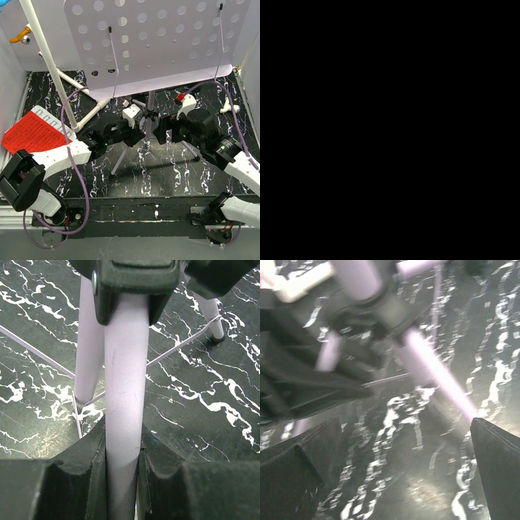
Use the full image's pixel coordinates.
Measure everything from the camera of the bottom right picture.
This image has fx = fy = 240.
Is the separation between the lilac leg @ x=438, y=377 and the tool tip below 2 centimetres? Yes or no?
No
